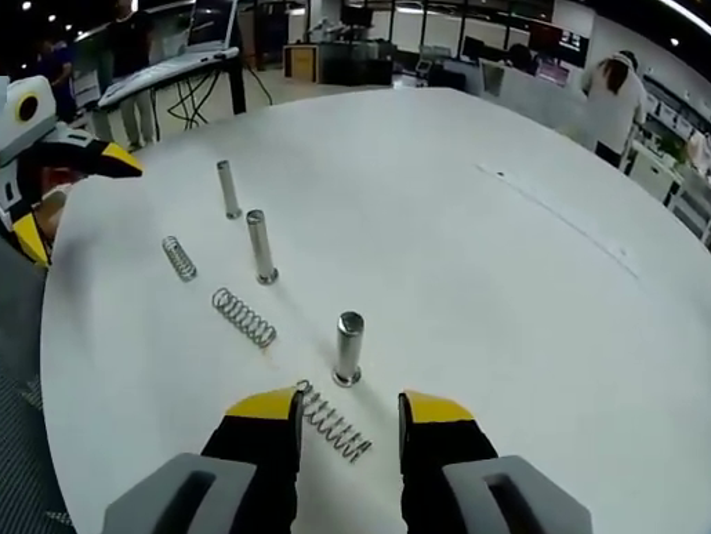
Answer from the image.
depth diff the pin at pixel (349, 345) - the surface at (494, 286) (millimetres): -95
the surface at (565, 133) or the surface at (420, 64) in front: surface at (565, 133)
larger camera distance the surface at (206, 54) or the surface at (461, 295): surface at (206, 54)
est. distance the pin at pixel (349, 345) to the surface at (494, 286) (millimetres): 153
